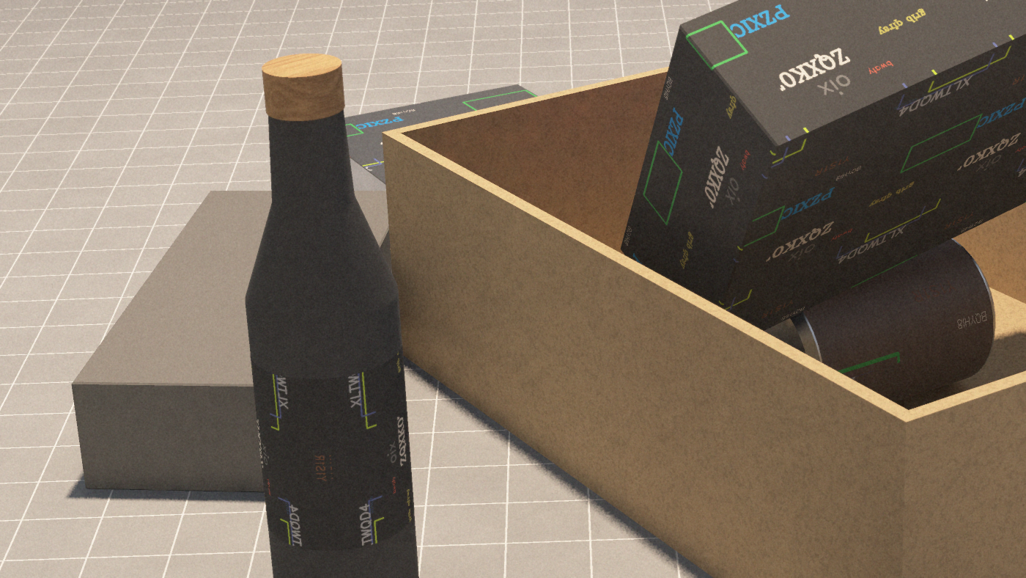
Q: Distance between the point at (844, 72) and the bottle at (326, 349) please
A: 23.1cm
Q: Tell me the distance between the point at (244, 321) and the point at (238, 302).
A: 2.4cm
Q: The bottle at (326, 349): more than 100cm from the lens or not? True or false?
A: false
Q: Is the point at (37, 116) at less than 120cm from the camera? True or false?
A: false
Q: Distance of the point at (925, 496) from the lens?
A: 79.5cm
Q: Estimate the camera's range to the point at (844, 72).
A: 86.9cm
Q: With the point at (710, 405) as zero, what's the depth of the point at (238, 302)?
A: 18.5cm
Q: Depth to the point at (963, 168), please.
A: 96.6cm
